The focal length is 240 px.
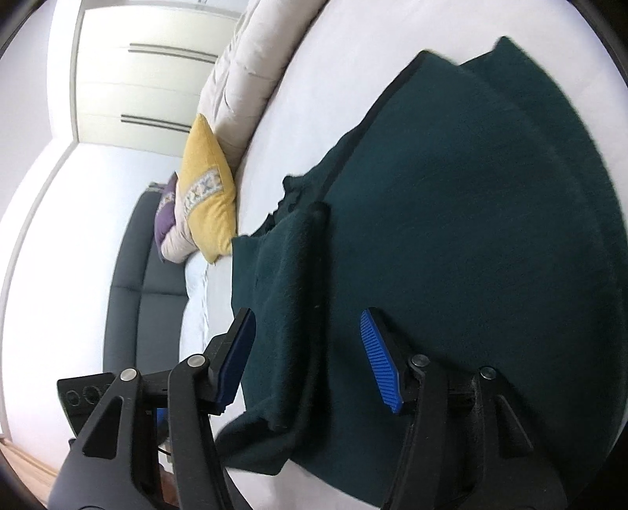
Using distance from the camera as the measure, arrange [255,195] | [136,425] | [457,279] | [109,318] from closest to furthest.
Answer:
1. [136,425]
2. [457,279]
3. [255,195]
4. [109,318]

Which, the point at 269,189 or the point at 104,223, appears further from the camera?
the point at 104,223

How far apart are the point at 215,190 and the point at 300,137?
1.234 feet

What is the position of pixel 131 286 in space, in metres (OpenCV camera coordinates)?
(-1.208, 0.228, 1.318)

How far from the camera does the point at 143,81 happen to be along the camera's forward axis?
55.68 inches

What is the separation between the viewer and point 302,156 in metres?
0.272

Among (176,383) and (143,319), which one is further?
(143,319)

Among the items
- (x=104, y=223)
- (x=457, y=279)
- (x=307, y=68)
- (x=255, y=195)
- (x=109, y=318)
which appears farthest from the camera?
(x=104, y=223)

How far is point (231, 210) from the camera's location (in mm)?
606

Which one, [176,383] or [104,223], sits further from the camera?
[104,223]

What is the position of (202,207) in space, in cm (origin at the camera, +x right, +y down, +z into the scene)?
(-27.7, -11.9, 58.0)

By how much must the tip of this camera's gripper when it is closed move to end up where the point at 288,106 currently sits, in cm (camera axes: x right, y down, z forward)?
(-3.6, -28.4, 22.5)

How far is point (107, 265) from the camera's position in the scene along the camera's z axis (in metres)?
1.461

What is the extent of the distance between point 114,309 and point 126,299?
11.6cm

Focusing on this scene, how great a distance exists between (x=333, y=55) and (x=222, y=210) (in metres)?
0.462

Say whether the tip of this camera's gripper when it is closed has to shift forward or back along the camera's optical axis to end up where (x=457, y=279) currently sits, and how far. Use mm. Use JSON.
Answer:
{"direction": "back", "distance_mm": 26}

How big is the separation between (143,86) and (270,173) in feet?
7.646

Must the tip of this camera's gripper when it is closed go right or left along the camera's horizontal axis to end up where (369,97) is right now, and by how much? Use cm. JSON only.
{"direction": "right", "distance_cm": 4.9}

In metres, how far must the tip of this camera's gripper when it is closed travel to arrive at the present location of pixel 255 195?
0.371

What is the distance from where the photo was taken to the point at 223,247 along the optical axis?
580 mm

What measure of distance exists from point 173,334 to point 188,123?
2.007 metres

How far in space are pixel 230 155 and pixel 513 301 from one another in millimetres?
687

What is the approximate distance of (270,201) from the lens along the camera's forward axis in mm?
360

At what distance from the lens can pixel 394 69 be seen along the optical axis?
14.0 cm

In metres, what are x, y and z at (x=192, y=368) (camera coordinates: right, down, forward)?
(-0.040, 0.040, 0.069)

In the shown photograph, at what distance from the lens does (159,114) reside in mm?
1794

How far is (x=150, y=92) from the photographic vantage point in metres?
1.547
